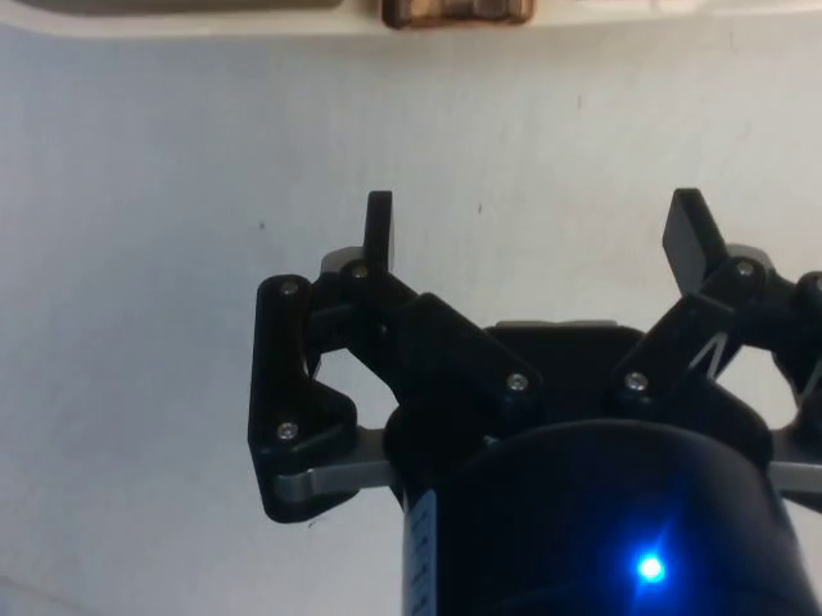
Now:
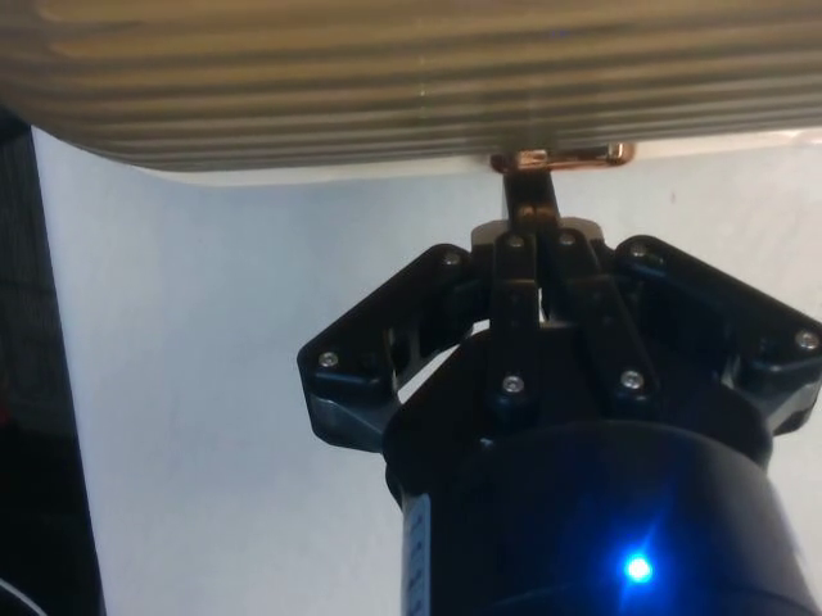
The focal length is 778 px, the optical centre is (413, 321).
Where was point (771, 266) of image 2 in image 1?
[672, 179]
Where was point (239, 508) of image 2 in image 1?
[129, 437]
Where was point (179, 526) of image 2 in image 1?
[63, 457]
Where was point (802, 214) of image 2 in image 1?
[703, 126]
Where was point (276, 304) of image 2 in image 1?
[164, 214]
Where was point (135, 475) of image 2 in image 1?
[12, 402]
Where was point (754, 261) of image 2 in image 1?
[656, 174]
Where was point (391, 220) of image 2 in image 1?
[288, 122]
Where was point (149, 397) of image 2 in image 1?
[25, 316]
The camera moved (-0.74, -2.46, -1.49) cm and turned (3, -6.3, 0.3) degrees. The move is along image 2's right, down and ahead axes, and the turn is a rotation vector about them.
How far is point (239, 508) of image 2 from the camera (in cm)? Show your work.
Match in image 1: (129, 437)
Lens distortion: small
Corrected for the turn = (129, 437) rotated by (-3, 6.3, -0.3) degrees = (221, 476)
Shift in y = 476 - 508 = -32 px
Pixels from centre = 476 - 321 = 155 px
Depth = (focal length × move down - pixels from centre × move ahead) / shift = (778 × (-2.46) - 155 × (-1.49)) / (-32) = (-1913.88 - (-230.95)) / (-32) = -1682.93 / (-32) = 52.6 cm
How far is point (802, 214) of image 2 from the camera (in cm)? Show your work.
Match in image 1: (703, 126)
Lens distortion: small
Corrected for the turn = (703, 126) rotated by (-3, 6.3, -0.3) degrees = (800, 159)
Shift in y = 159 - 214 = -55 px
Pixels from centre = 159 - 321 = -162 px
Depth = (focal length × move down - pixels from centre × move ahead) / shift = (778 × (-2.46) - (-162) × (-1.49)) / (-55) = (-1913.88 - 241.38) / (-55) = -2155.26 / (-55) = 39.2 cm
